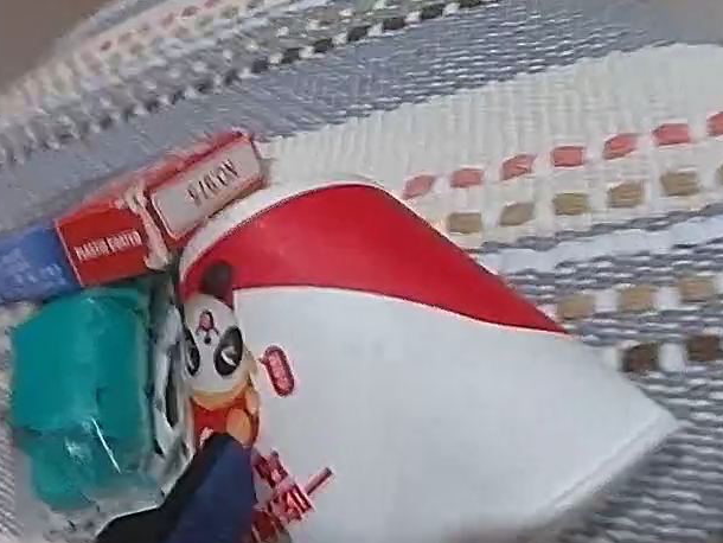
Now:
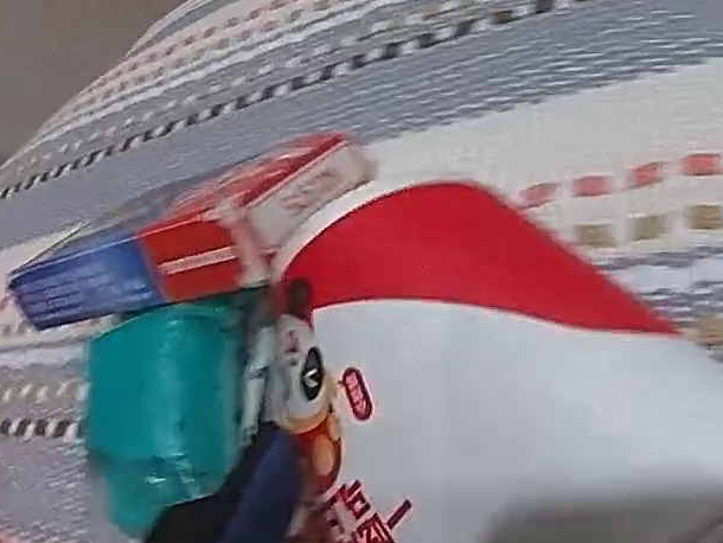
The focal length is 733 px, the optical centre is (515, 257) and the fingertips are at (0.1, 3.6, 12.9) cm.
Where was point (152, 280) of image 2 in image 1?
[67, 265]
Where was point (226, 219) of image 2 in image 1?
[134, 207]
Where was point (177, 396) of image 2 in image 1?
[93, 371]
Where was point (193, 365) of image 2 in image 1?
[109, 343]
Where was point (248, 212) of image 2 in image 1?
[154, 200]
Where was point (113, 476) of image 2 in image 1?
[36, 451]
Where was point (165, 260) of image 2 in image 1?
[78, 245]
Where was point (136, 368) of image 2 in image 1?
[55, 349]
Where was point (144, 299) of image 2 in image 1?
[59, 284]
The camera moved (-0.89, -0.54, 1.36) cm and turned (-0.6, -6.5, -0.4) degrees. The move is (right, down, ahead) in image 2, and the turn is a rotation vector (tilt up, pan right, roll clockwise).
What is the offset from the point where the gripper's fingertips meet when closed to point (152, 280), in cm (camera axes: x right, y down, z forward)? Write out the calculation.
Match in image 1: (67, 265)
Lens distortion: large, but it mostly cancels out here
Without the rotation = (67, 265) rotated by (0.6, 6.5, 0.4) degrees = (174, 254)
Shift in y = 254 - 280 = -26 px
Pixels from centre = 254 - 257 = -3 px
Depth = (focal length * move down - pixels from centre * move ahead) / shift = (733 * (-0.54) - (-3) * 1.36) / (-26) = (-395.82 - (-4.08)) / (-26) = -391.74 / (-26) = 15.1 cm
Right of the camera: about -8.2 cm
Down from the camera: about 0.5 cm
Offset = (right, down, depth) - fingertips = (-8.2, 0.5, 15.1) - (0.1, 3.6, 12.9) = (-8.3, -3.1, 2.2) cm
Between the fingers? no
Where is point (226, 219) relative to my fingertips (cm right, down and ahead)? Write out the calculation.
Match in image 1: (134, 207)
Lens distortion: too large to triangulate
Estimated depth: about 13.6 cm
Right of the camera: about -5.7 cm
Down from the camera: about -0.7 cm
Offset = (right, down, depth) - fingertips = (-5.7, -0.7, 13.6) - (0.1, 3.6, 12.9) = (-5.8, -4.3, 0.7) cm
Between the fingers? no
